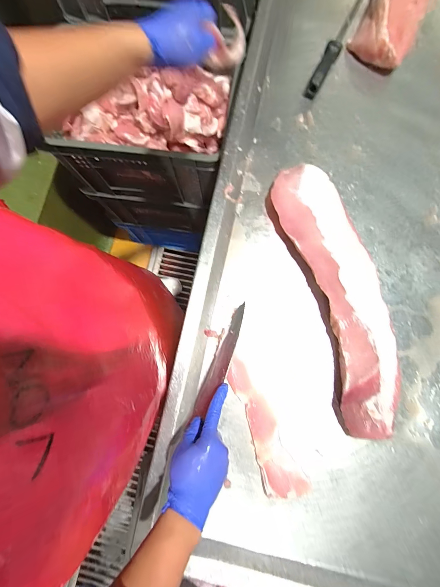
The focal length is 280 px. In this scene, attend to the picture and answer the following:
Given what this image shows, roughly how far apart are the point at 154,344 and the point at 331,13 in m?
0.838

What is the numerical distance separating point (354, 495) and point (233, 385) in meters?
0.272

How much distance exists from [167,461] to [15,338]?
14.65 inches

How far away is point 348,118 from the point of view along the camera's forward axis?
60.4cm

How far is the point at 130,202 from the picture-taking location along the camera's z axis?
96.2cm

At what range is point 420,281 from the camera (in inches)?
21.10

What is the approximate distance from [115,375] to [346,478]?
0.435 metres

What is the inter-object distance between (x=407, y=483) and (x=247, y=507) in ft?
0.906

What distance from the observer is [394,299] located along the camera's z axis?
0.531 meters

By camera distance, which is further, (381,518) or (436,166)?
(436,166)

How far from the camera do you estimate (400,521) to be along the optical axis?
1.513ft

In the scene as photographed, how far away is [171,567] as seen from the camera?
1.035 feet

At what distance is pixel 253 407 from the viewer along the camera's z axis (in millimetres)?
495

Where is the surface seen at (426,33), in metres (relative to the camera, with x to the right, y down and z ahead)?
(0.469, -0.591, 0.630)

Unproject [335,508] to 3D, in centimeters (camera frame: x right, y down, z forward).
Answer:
(19.4, 36.1, 46.7)

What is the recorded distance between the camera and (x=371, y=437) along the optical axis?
44.9 cm

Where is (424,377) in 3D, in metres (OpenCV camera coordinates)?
(0.371, 0.153, 0.504)

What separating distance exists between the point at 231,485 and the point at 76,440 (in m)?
0.345

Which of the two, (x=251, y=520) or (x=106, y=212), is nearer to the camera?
(x=251, y=520)

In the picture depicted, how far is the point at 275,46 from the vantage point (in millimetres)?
630

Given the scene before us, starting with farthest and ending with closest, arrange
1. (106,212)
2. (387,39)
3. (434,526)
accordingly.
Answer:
(106,212) → (387,39) → (434,526)

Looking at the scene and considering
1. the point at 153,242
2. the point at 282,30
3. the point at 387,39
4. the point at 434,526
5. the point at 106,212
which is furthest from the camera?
the point at 153,242

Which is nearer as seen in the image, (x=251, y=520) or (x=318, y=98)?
(x=251, y=520)
